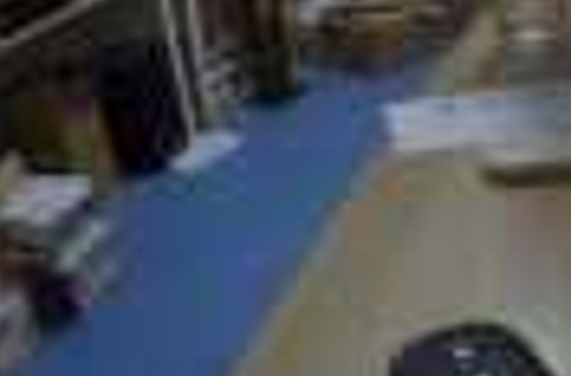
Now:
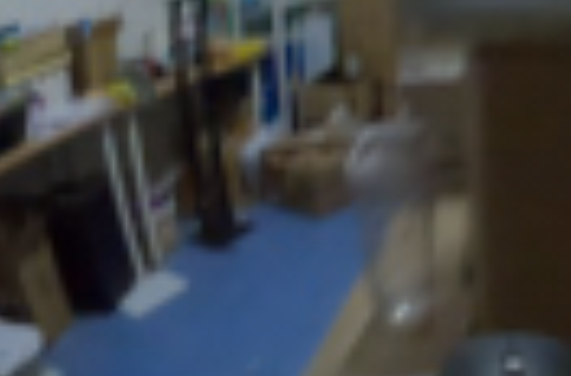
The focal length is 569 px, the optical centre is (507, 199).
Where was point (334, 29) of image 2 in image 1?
out of view
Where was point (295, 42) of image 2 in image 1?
out of view
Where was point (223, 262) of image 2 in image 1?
[280, 120]
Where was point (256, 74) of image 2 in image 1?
out of view
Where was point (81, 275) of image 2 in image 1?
[130, 138]
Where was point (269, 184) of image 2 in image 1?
[327, 47]
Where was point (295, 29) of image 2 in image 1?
out of view
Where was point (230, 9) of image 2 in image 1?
out of view
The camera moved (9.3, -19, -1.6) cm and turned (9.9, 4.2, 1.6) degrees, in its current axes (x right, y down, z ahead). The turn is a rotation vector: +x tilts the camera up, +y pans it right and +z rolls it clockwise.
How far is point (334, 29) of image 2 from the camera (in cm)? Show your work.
Same point in image 1: out of view, so can't triangulate
Depth by eye ≈ 324.1 cm
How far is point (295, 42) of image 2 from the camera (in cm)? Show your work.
Same point in image 1: out of view, so can't triangulate
Depth by eye ≈ 310.2 cm
